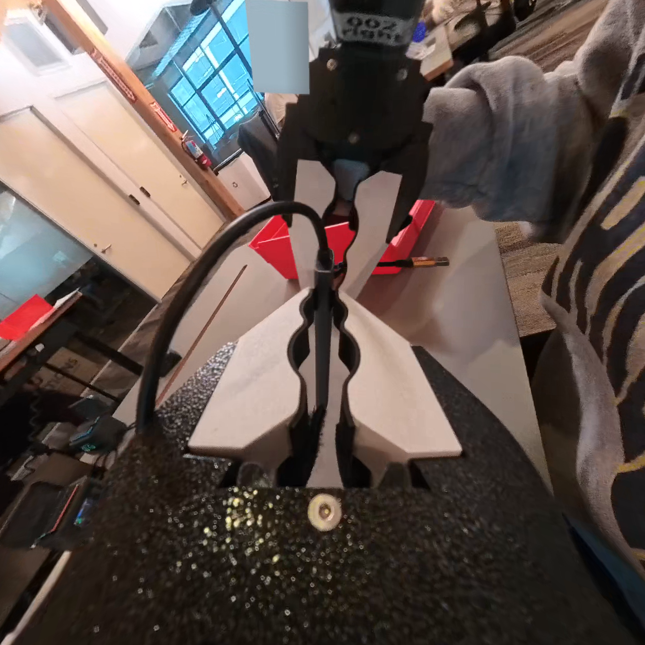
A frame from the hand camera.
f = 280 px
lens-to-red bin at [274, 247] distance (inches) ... 19
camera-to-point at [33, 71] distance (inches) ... 126
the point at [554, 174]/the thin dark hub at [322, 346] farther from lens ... point at [554, 174]
